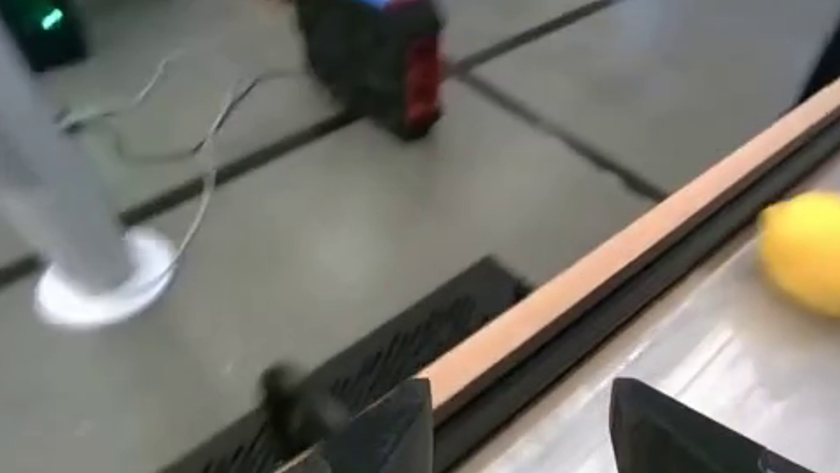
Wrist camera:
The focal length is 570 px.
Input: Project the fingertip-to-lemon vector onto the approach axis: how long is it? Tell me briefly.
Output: 16.1cm forward.
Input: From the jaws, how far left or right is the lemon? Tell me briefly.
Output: 15.9cm right or so.
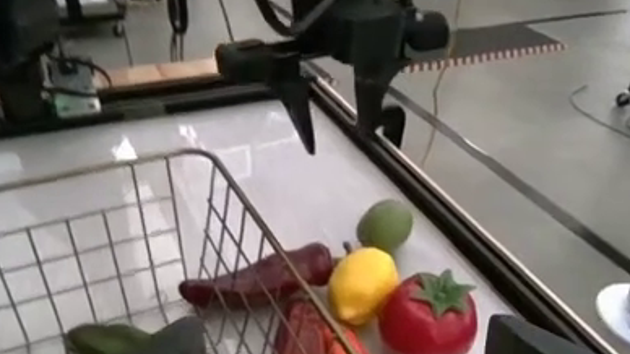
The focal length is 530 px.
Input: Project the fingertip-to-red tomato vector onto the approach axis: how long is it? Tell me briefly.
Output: 22.7cm forward.
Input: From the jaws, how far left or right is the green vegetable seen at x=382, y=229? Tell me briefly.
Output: 6.8cm right or so.
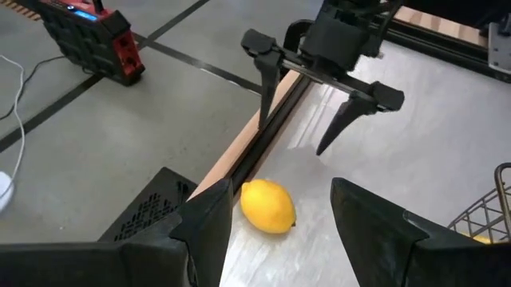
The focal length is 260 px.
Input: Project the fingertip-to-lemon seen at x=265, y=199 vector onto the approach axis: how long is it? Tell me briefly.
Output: 14.1cm forward.
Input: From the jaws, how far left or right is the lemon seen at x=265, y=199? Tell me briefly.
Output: 0.3cm left or so.
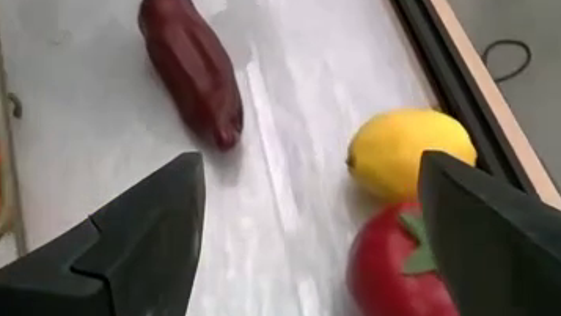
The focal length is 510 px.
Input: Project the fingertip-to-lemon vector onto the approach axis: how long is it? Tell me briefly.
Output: 14.4cm forward.
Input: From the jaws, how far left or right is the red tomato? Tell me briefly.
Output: 4.5cm right or so.
